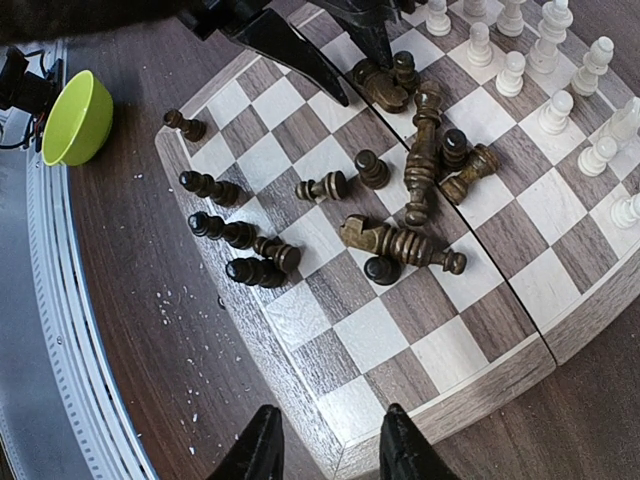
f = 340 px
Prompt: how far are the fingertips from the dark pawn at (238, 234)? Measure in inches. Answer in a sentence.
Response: The gap between the jaw tips and the dark pawn at (238, 234) is about 4.8 inches.

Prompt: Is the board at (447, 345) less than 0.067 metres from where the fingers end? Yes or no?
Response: no

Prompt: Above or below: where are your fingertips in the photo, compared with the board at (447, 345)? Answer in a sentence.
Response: In the photo, the fingertips are below the board at (447, 345).

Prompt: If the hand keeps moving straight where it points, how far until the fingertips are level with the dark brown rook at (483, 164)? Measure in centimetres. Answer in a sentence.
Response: Measured along the approach axis, the fingertips are short of the dark brown rook at (483, 164) by 8.7 centimetres.

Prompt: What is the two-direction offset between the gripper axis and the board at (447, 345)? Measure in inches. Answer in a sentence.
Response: In the end effector's frame, pointing the fingers straight at the board at (447, 345) calls for a shift of 2.3 inches right and 1.0 inches down.

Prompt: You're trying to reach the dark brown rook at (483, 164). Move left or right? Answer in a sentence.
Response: From the hand's current position, the dark brown rook at (483, 164) is to the right.

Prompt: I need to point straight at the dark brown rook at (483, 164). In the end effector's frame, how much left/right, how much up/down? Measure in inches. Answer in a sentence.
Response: To center the dark brown rook at (483, 164) on the tool axis, the gripper moves 2.9 inches right and 2.3 inches up.

